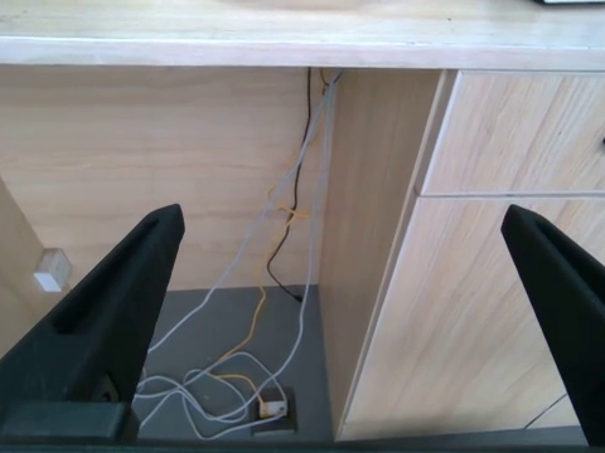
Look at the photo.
Say which is nearer to the lens: point x=120, y=180 or point x=67, y=93. -> point x=67, y=93
distance from camera to point x=97, y=140? -> approximately 35.0 inches
Let me know the depth of point x=439, y=224. -> approximately 17.8 inches
How far do you reckon point x=67, y=93 is from point x=97, y=140? -> approximately 4.3 inches
Give an estimate of the distance between point x=499, y=110 and point x=439, y=224. -> approximately 5.4 inches
Given 59 inches, is point x=71, y=83 nearer the camera than that? -> yep
